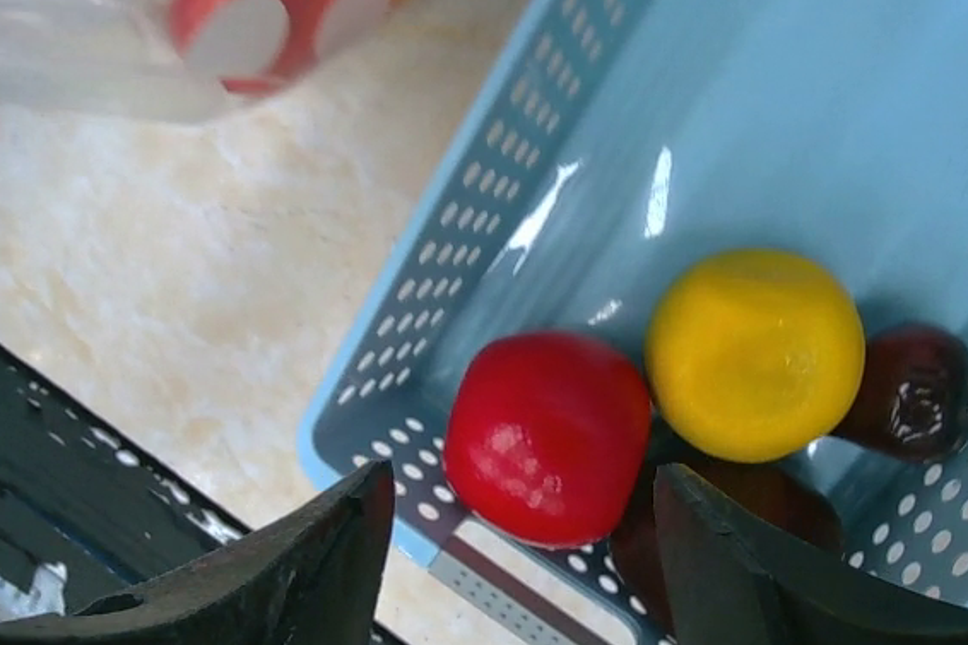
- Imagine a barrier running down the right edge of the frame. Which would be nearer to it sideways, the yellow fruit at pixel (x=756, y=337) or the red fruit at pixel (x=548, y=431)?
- The yellow fruit.
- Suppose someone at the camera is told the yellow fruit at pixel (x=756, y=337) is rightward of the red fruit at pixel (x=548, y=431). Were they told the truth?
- Yes.
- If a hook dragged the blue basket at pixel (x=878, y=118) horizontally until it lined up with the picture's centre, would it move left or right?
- Left.
